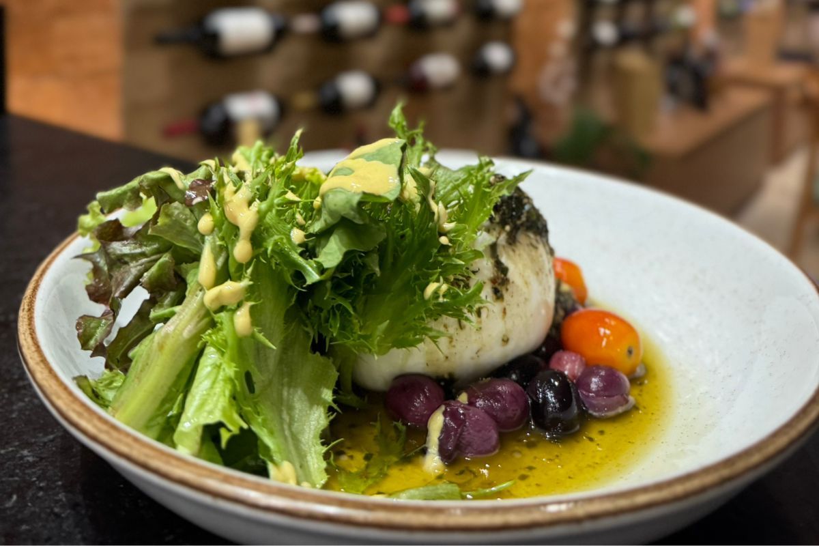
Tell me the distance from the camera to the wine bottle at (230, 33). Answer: 240 cm
